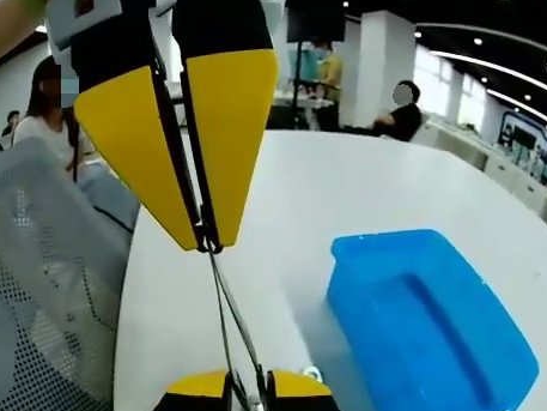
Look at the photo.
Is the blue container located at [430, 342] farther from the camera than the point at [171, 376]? yes
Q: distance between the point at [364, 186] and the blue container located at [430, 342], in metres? About 0.292m, straight-line.
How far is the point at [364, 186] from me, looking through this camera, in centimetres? 41.2cm from the camera.
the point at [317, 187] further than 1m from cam no
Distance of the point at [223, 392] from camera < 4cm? no
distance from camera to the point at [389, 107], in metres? 3.421m.
